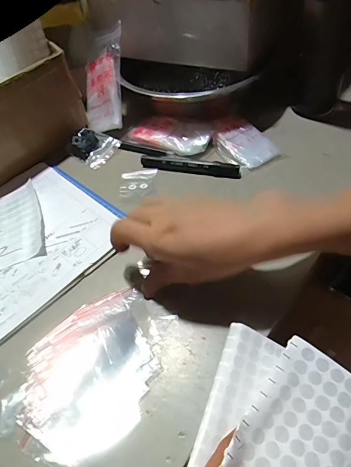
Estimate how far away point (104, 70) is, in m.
0.51
